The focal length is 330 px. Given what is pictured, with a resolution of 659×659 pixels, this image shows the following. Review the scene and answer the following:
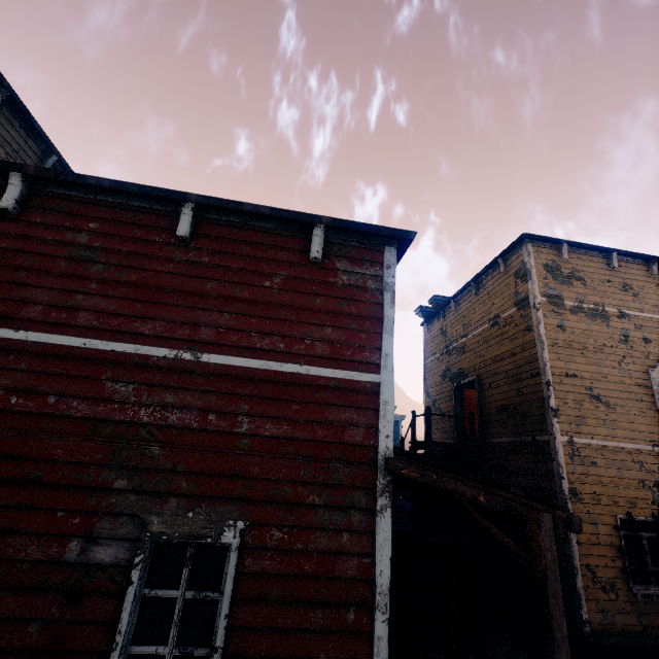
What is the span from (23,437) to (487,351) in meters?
12.3

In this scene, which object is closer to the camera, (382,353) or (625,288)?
(382,353)

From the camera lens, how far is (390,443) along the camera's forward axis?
3.88 meters

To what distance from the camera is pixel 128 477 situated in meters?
3.40

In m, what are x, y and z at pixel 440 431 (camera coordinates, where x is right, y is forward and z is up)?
(4.88, 14.54, -4.52)

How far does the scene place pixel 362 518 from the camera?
3586 mm

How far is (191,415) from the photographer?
3.69 m

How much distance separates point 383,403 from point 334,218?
2567 mm

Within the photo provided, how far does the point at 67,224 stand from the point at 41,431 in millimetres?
2565

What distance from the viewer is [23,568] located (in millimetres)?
3035

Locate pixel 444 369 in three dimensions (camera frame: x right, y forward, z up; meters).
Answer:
(5.22, 14.99, -1.80)

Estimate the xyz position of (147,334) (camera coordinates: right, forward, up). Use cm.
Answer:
(-216, 391, -5)

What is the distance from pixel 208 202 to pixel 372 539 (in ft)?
14.9

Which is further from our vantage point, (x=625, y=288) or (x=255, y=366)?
(x=625, y=288)

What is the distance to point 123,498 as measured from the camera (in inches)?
131

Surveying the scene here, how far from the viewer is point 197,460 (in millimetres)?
3531

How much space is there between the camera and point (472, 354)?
12820mm

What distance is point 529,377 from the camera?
31.5 ft

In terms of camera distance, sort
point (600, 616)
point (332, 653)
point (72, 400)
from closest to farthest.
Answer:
point (332, 653), point (72, 400), point (600, 616)

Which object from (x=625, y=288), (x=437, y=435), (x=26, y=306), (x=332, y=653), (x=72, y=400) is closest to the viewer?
(x=332, y=653)

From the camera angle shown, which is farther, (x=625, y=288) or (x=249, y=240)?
(x=625, y=288)

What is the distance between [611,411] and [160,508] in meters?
10.9

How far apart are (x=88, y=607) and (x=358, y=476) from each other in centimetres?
277
